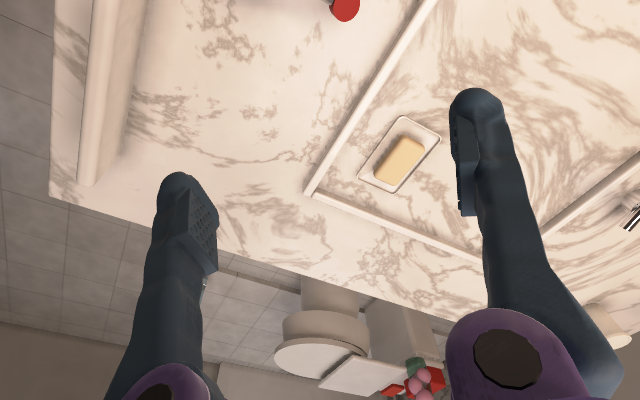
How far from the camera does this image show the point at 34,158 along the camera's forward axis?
1.542m

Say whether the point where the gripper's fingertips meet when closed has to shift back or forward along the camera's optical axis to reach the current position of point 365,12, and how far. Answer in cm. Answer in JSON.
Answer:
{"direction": "forward", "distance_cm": 29.7}

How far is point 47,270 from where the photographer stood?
80.40 inches

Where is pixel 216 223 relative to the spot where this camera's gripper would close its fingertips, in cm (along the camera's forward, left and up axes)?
(0.7, 4.5, -2.6)

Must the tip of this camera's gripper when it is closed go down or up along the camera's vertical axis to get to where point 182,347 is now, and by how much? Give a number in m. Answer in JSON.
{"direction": "down", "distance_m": 0.052}

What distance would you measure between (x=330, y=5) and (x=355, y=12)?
0.031 m

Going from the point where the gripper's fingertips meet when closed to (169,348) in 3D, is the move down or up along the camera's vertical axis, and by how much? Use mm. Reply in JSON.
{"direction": "down", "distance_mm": 51}

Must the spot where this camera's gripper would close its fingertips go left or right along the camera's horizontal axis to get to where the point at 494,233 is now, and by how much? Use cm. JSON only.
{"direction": "right", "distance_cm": 3.8}

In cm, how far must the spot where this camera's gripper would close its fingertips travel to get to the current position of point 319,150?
43.2

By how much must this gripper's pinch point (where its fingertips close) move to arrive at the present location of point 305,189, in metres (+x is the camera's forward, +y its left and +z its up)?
(0.455, 0.027, 0.003)

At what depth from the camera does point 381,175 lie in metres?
0.566

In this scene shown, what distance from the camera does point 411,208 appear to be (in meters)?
0.651

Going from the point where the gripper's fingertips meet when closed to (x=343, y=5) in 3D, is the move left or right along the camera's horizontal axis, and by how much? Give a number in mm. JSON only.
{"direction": "right", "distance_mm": 27}

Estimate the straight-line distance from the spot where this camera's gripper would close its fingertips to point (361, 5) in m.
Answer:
0.381

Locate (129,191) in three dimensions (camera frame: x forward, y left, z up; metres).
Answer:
(0.603, 0.351, 0.016)

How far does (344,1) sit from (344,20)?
2.1 cm

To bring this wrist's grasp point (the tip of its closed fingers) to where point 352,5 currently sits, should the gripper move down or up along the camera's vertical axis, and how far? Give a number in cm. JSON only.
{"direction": "up", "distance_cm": 21.2}

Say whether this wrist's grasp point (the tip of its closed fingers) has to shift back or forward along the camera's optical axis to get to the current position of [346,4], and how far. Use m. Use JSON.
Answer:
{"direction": "forward", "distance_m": 0.245}

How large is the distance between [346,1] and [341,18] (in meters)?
0.018

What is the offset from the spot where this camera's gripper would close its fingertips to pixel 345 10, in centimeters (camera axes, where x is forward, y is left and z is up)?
(24.9, -3.0, 20.7)
